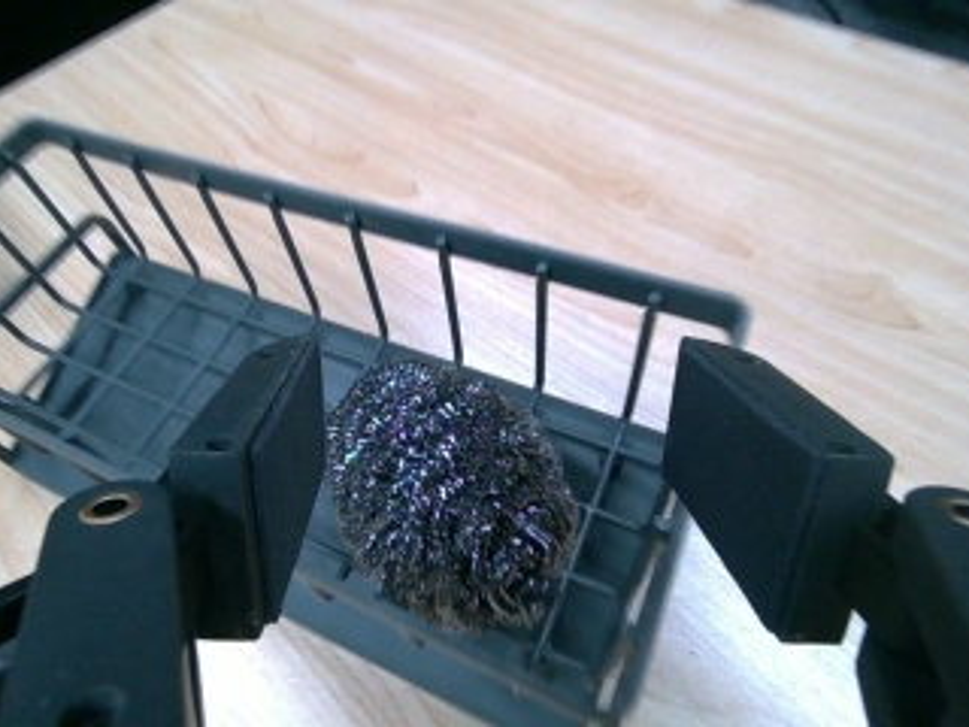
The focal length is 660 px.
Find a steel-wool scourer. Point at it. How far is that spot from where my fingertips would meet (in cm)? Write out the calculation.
Where the fingertips would meet: at (496, 401), depth ≈ 11.2 cm
Steel-wool scourer: at (455, 492), depth ≈ 13.0 cm
Ahead = object depth - fingertip depth = 13.0 - 11.2 = 1.8 cm
Right of the fingertips ≈ -0.7 cm
Down from the fingertips ≈ 1.9 cm
Straight-line distance = √(ahead² + right² + down²) = √(1.8² + (-0.7)² + 1.9²) = 2.7 cm
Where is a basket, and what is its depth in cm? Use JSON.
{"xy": [380, 228], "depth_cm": 17.5}
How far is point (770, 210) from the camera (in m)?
0.293
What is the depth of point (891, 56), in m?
0.344
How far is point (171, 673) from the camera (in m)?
0.048
